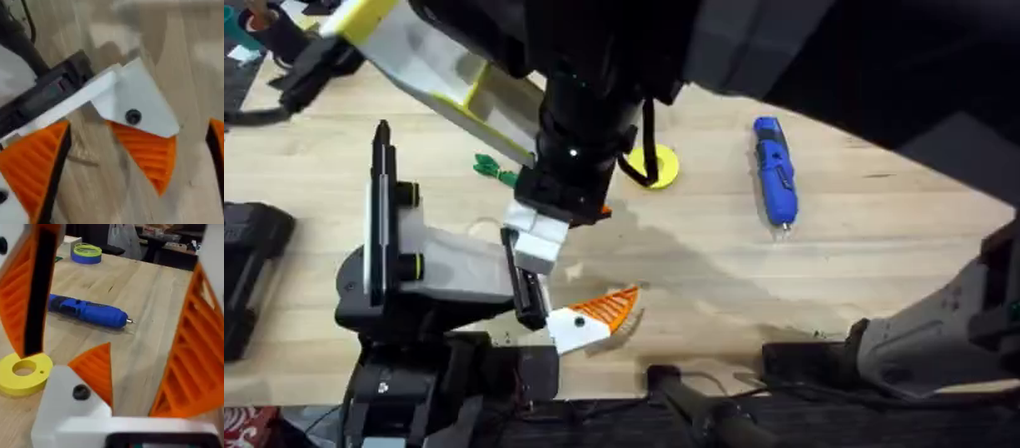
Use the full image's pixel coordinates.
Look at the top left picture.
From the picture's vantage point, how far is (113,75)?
0.567ft

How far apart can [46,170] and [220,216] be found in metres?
0.344

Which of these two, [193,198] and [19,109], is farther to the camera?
[193,198]

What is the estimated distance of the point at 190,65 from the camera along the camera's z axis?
351 millimetres

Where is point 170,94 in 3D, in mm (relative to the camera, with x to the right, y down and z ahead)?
(72, -21, 364)

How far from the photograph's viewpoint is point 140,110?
19.1 cm

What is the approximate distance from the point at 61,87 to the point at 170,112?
7.0 centimetres

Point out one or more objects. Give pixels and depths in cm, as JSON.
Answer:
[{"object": "holder", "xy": [139, 107], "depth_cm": 19.0}, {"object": "wedge", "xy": [147, 155], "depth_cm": 21.1}]

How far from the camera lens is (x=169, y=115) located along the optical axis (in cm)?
19.1

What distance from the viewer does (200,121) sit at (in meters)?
0.369

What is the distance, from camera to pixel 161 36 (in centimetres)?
34.6

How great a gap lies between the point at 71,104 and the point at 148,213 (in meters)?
0.291

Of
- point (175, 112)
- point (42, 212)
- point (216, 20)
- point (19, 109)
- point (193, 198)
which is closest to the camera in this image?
point (42, 212)

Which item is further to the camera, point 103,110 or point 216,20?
point 216,20

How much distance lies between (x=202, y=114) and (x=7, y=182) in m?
0.286

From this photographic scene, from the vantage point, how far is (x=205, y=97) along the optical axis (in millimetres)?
359

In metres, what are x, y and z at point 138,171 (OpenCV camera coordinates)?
(0.036, 0.081, 0.401)

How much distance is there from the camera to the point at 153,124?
194 millimetres
